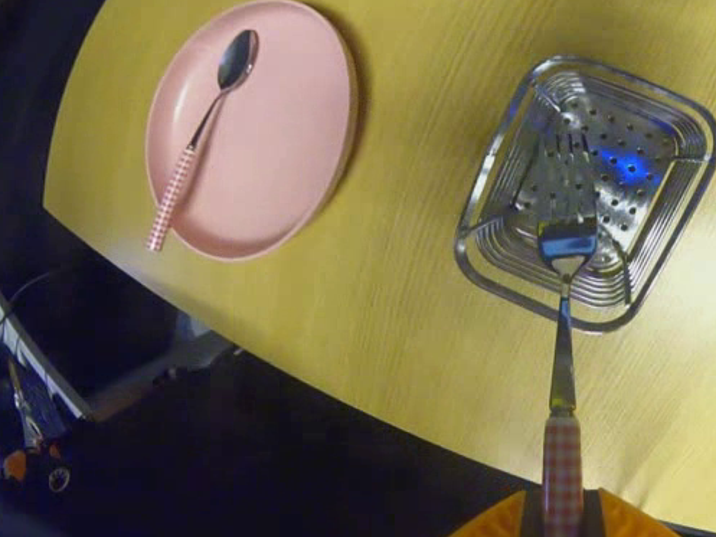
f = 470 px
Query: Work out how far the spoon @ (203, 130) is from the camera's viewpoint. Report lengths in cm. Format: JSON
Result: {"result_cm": 36.6}
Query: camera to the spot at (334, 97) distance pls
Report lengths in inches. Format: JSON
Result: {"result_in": 11.6}
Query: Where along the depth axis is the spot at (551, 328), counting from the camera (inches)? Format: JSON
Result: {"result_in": 10.0}
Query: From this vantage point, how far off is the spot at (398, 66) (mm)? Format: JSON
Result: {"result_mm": 275}
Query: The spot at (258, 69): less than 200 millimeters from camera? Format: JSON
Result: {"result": false}
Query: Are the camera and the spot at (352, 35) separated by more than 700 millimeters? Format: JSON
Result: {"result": false}
